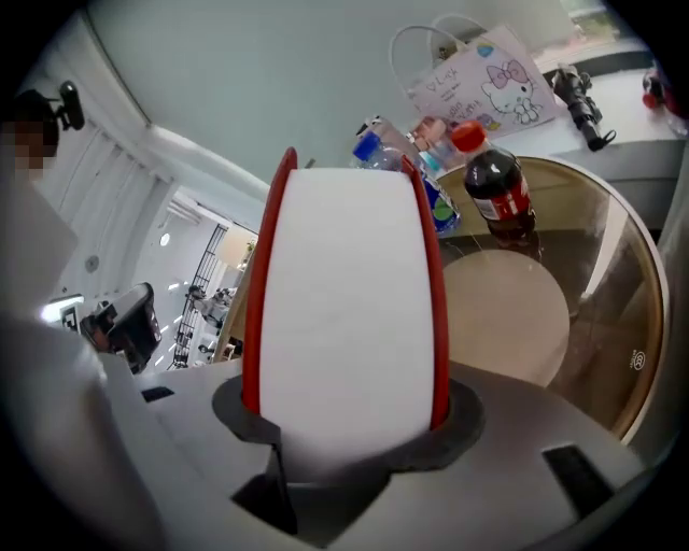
Taking depth into account, pixel 377,122 and pixel 490,207 are 404 mm apart.
Pixel 215,182 is at a depth of 1142 mm.
The camera's distance to pixel 490,207 comes out to 128 mm.
Pixel 215,182 and pixel 337,160 sit about 1190 mm from each other.
Relative to the camera, pixel 241,165 sits at a depth of 1032 mm.
distance from pixel 243,240 to pixel 462,267 is roughly 4665 mm
Along the camera's viewing axis, pixel 337,160 is 769 mm out.
Comparing pixel 462,267 with pixel 377,122, the object at greater depth is pixel 462,267.
